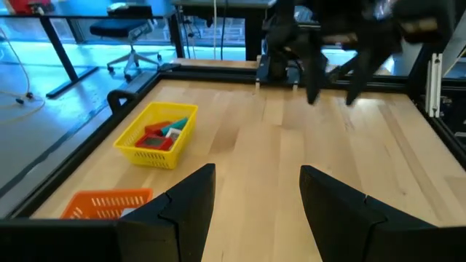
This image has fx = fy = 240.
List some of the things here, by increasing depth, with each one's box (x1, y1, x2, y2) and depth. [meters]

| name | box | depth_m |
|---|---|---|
| orange plastic basket | [61, 188, 153, 219] | 0.346 |
| red plastic object | [135, 134, 173, 151] | 0.433 |
| white object | [166, 128, 181, 143] | 0.470 |
| red plastic object | [145, 122, 172, 136] | 0.487 |
| teal object | [162, 117, 188, 136] | 0.496 |
| yellow plastic basket | [114, 102, 197, 169] | 0.531 |
| white object | [425, 54, 443, 118] | 0.560 |
| black office chair | [90, 19, 159, 81] | 2.470 |

